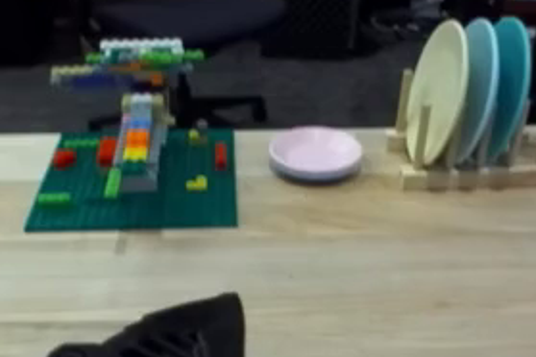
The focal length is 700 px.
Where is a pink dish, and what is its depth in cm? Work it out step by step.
Position in the image: (316, 152)
Edges: (269, 154), (362, 154)
Size in the image = 362 - 269 = 93 px
True size ≈ 7.8 cm
Distance from the camera = focal length * true size / size in the image = 700 * 7.8 / 93 = 58.7 cm
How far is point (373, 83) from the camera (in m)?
2.962
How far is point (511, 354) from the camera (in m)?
0.415
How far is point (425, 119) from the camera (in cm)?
54.2
